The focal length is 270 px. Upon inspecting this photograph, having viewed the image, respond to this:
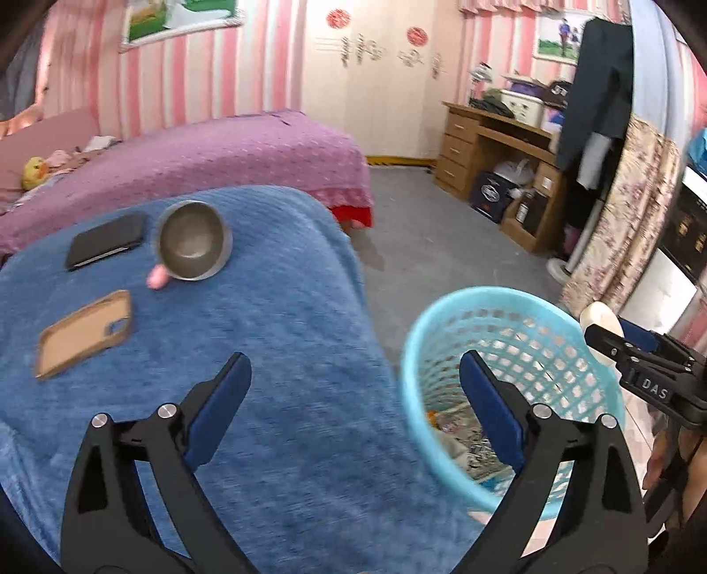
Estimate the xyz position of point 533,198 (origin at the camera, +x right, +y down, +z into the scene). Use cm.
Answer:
(107.1, -48.9, 131.9)

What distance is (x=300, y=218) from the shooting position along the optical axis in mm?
355

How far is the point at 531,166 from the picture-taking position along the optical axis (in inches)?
55.33

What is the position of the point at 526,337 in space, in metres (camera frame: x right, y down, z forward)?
(0.216, 0.071, 0.286)

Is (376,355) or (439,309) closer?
(376,355)

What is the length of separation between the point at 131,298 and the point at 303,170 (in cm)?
82.1

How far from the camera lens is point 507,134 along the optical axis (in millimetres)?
1420

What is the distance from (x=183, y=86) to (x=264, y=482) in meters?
3.053

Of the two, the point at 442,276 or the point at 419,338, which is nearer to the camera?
the point at 419,338

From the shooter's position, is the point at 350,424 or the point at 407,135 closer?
the point at 350,424

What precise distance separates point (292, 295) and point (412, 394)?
133 mm

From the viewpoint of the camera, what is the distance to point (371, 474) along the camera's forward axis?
0.431 ft

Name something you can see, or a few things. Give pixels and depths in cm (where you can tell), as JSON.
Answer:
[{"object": "brown phone case", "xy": [84, 334]}, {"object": "light-blue mesh basket", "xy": [442, 309]}, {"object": "blue blanket", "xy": [287, 353], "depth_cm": 19.5}, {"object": "black phone", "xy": [106, 241]}, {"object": "pink handle", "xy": [157, 277], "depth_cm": 22.4}]

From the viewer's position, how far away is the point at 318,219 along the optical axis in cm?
40.9

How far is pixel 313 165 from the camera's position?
3.031 feet

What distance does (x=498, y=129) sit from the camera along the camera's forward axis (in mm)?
1488

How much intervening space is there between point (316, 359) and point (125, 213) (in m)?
0.418

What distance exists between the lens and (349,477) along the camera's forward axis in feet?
0.424
